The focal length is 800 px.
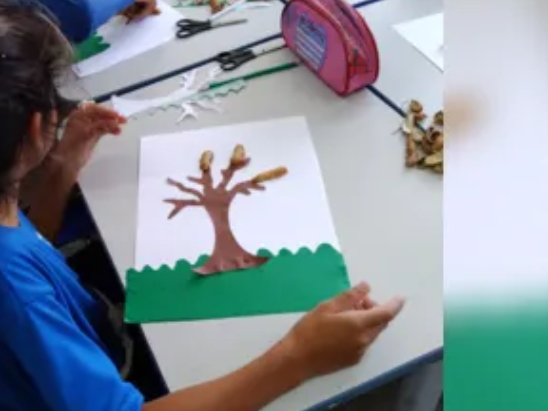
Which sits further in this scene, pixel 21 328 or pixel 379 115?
pixel 379 115

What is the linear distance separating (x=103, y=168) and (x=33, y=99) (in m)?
0.26

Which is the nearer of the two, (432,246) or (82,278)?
(432,246)

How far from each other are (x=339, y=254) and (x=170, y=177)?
0.28m

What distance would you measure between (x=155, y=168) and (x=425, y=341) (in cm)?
46

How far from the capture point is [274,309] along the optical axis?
0.92 metres

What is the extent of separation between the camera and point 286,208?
1043mm

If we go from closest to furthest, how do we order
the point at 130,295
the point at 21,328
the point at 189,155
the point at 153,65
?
the point at 21,328 < the point at 130,295 < the point at 189,155 < the point at 153,65

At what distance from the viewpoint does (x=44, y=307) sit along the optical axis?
80 cm

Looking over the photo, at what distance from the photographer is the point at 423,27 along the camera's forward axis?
139 centimetres

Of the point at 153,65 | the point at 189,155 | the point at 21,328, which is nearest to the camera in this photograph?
the point at 21,328

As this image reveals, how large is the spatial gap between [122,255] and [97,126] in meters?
0.26

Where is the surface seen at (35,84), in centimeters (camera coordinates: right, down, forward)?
(-28, -14, 90)

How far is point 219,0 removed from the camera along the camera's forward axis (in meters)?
1.55

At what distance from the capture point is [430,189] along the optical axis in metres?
1.04

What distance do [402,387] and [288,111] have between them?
0.44 m

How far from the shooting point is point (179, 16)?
1.52 metres

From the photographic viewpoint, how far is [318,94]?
4.14 ft

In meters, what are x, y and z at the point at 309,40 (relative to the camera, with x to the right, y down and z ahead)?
(0.06, -0.26, 1.29)

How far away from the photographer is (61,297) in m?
0.91

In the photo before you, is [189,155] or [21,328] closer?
[21,328]

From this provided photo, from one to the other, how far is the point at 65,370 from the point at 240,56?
2.41 ft

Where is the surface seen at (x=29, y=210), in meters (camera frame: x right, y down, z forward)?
(-0.39, 0.01, 1.24)
